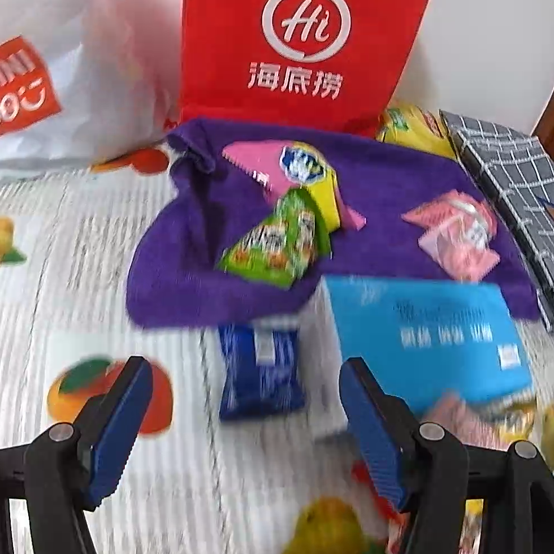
(1) Keeping the dark blue packet at 262,385 where it is, which way must the purple cloth at 174,285 be moved to reach it, right or left? Return JSON.
Solution: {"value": "right"}
(2) The red Haidilao bag at 303,7 is where the white Miniso bag at 17,63 has to end up. Which way does it move, left or right? Return JSON.
Solution: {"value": "right"}
(3) Is the dark blue packet at 262,385 narrow enough to grasp if the fingers open to 4 inches? Return JSON.
Solution: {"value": true}
(4) If the green snack packet at 281,247 were picked up and set down at the purple cloth at 174,285, which way would it have moved across the image: left or right? Return JSON.
Solution: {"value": "left"}
(5) Which way in the image, up or down, should the robot move the red Haidilao bag at 303,7 to put it at the dark blue packet at 262,385? Return JSON.
Solution: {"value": "down"}
